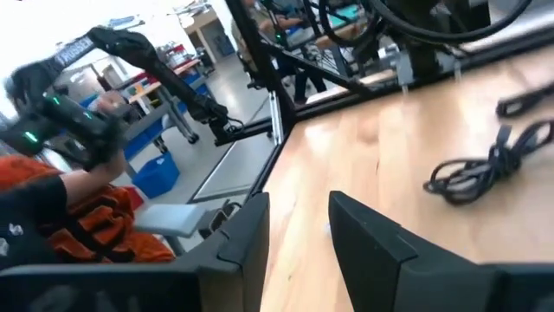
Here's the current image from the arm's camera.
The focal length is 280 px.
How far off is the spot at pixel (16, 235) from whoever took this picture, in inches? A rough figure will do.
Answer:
24 inches
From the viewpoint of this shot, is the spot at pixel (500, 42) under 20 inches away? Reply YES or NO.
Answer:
NO
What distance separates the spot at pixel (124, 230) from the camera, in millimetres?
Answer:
843 millimetres
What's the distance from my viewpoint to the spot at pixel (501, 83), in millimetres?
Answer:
512 millimetres
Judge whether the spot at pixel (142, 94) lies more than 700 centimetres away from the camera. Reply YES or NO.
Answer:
NO
